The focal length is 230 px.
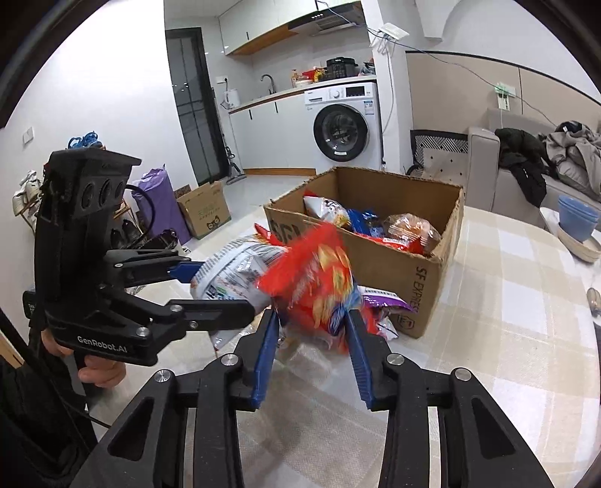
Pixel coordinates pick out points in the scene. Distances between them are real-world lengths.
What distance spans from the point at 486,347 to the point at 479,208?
1.661 meters

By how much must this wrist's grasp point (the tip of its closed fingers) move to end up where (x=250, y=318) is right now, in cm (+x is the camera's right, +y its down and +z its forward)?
(-3.8, 0.0, 0.4)

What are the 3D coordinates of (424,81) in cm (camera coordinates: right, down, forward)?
(129.0, -201.6, 181.5)

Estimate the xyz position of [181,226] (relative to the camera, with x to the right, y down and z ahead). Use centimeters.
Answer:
(-102.3, -24.6, 160.4)

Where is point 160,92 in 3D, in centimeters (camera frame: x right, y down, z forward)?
(-140.7, -154.4, 136.7)

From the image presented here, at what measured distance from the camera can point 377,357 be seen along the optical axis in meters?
0.080

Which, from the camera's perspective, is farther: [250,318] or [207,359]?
[207,359]

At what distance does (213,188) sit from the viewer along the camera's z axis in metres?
1.701

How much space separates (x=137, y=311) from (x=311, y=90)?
2397 mm

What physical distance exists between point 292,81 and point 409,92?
1688 millimetres

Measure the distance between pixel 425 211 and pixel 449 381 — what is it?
29.2 cm

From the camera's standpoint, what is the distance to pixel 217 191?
1735 mm

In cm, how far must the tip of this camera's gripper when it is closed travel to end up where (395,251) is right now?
9.1

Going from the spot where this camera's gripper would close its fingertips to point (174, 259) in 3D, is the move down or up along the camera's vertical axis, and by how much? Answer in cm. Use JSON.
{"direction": "up", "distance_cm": 3.5}

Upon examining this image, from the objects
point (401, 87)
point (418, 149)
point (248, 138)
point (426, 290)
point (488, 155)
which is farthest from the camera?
point (248, 138)

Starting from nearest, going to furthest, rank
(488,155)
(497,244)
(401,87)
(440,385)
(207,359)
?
(440,385) < (207,359) < (497,244) < (488,155) < (401,87)

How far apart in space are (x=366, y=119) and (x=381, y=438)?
207.9 centimetres

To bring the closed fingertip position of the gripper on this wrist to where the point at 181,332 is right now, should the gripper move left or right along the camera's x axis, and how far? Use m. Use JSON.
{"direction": "left", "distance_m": 0.073}

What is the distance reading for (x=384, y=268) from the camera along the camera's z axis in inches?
7.59

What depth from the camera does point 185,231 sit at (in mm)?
1646

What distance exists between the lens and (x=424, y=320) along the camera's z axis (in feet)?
0.632

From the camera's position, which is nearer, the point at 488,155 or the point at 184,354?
the point at 184,354

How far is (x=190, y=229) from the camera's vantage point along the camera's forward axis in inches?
66.51

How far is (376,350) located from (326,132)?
2.288m

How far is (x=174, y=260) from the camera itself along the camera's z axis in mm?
164

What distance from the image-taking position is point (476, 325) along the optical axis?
207mm

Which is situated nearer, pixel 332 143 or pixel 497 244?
pixel 497 244
